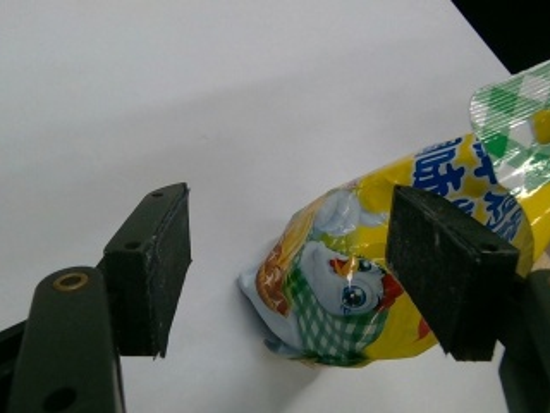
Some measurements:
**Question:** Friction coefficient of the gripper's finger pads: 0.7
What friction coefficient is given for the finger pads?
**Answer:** 0.7

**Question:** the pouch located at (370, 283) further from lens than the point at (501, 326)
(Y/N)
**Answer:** Y.

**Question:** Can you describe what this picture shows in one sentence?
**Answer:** Two black gripper fingers reach over a pale surface, with a shiny yellow packet printed with a cartoon chicken and blue characters near the right-hand finger, and a green-checked plastic wrapper at the right edge.

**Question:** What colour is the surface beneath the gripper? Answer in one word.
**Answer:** White

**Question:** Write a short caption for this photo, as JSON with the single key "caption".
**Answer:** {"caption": "A black gripper beside a yellow packet with a cartoon chicken on it"}

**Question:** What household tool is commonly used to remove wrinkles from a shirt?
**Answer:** A clothes iron

